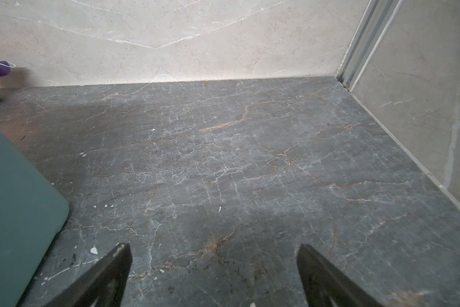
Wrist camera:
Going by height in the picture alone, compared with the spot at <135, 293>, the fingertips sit higher.
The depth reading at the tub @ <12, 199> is 143 millimeters.
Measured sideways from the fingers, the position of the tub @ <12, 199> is 171 millimeters left.
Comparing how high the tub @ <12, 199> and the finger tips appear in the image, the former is higher.
